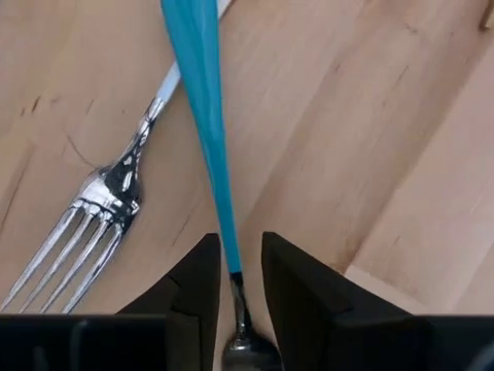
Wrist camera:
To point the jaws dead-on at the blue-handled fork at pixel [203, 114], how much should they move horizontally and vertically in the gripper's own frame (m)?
Left 0.014 metres, up 0.038 metres.
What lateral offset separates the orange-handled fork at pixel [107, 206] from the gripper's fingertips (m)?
Left 0.049 metres.
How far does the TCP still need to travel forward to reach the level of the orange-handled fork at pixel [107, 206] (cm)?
1.6 centimetres.
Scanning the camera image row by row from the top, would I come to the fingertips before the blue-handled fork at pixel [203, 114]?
No.
